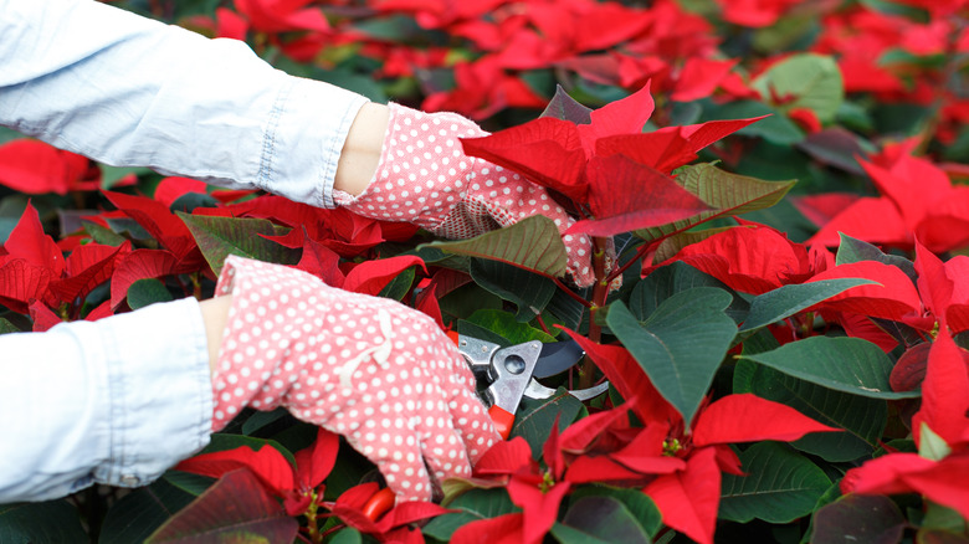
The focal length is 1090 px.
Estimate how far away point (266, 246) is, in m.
0.708
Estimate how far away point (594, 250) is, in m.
0.667
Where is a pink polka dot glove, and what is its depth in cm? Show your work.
Position in the image: (349, 373)
Edges: (218, 293), (486, 447)
Apparent size = √((486 - 218)² + (447 - 293)²) = 309 px
True size ≈ 17.3 cm
Depth = focal length · true size / apparent size = 1090 · 17.3 / 309 = 61.0 cm
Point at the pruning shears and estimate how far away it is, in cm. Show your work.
Position in the image: (507, 384)
Edges: (363, 511), (574, 342)
Apparent size = √((574 - 363)² + (511 - 342)²) = 270 px
True size ≈ 16.8 cm
Depth = focal length · true size / apparent size = 1090 · 16.8 / 270 = 67.8 cm
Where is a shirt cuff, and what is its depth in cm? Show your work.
Position in the image: (155, 390)
Edges: (141, 485), (168, 303)
Apparent size = √((168 - 141)² + (485 - 303)²) = 184 px
True size ≈ 9.8 cm
Depth = focal length · true size / apparent size = 1090 · 9.8 / 184 = 58.1 cm
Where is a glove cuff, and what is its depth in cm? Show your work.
Position in the image: (418, 169)
Edges: (375, 217), (462, 117)
Apparent size = √((462 - 375)² + (217 - 117)²) = 133 px
True size ≈ 8.6 cm
Depth = focal length · true size / apparent size = 1090 · 8.6 / 133 = 70.5 cm
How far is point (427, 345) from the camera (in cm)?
63.2
